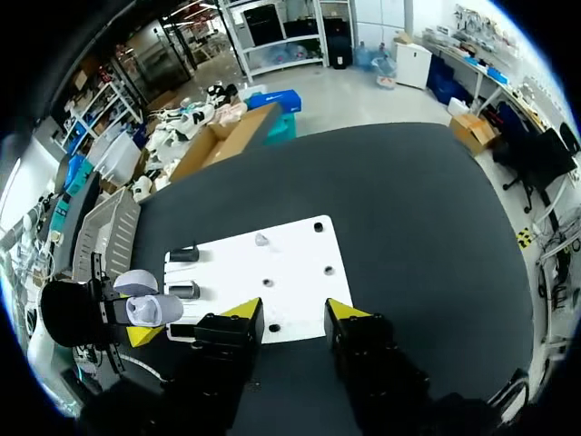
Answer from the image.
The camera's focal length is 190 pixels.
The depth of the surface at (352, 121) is 145 cm.
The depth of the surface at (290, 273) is 25 cm.
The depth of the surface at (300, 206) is 29 cm.
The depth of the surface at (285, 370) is 20 cm.
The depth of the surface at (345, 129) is 35 cm.
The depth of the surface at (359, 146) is 32 cm.
